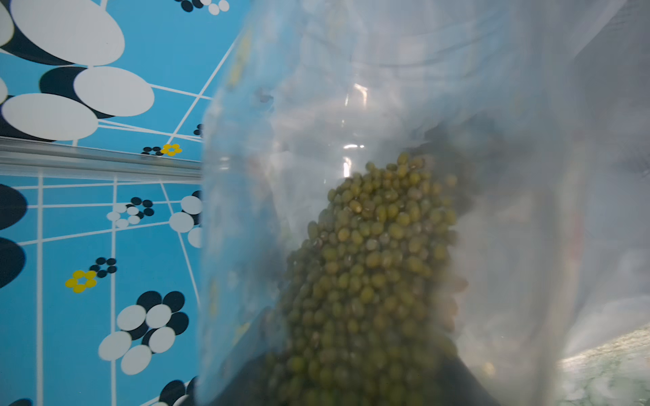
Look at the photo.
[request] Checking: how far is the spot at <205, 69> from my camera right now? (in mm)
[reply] Approximately 391 millimetres.
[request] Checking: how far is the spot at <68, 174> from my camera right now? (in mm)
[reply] Around 373 millimetres.
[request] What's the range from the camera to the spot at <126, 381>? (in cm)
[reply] Somewhere near 31.4 centimetres.
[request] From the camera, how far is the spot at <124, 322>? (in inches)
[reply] Depth: 13.4 inches.
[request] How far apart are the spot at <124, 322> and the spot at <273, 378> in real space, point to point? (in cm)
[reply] Roughly 43.3 centimetres.
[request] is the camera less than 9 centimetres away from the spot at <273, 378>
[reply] Yes.
